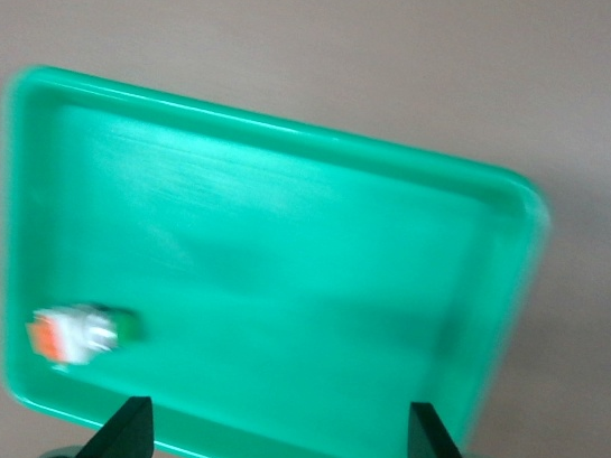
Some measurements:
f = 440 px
Bucketing x into two bins where bin 0 is the right half, which does the whitish orange-topped button seen at [79, 335] fall in, column 1 or column 0?
Answer:
Column 1.
Should a hand pushing the whitish orange-topped button seen at [79, 335] toward the gripper rest on its left side, camera's view?
Answer:
Yes.
